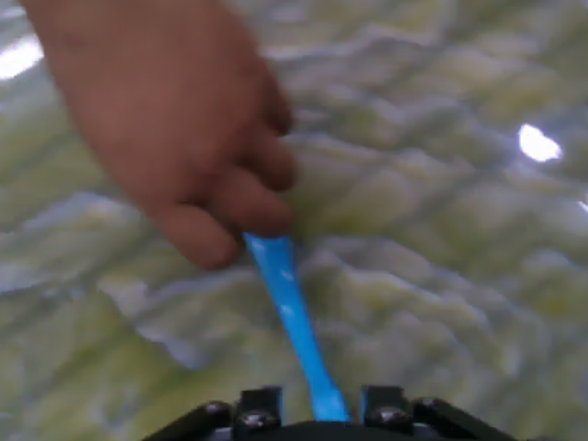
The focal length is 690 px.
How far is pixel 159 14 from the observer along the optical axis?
10.80 inches

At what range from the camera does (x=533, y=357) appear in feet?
1.350

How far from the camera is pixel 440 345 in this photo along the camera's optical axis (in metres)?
0.414

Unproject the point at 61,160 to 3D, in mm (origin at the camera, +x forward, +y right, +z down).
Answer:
(422, -138, -36)

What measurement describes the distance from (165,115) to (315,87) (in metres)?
0.156

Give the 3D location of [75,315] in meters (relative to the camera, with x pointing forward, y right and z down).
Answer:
(0.420, -0.129, 0.056)

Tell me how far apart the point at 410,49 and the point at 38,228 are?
0.811 feet

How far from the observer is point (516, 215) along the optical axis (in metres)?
0.413

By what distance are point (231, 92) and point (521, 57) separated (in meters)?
0.214

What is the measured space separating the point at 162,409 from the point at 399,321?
150 mm

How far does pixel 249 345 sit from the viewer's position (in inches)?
16.41

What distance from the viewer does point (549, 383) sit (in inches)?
16.18

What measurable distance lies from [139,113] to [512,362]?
0.267m

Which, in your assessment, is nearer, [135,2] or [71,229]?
[135,2]

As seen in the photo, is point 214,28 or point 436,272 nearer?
point 214,28

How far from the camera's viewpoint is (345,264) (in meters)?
0.416

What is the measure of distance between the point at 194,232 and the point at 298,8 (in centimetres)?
18.5

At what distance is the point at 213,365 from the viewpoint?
1.369 ft

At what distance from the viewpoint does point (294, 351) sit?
1.364 ft

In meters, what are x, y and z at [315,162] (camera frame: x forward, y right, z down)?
(0.418, 0.013, -0.035)

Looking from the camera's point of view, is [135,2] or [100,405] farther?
[100,405]
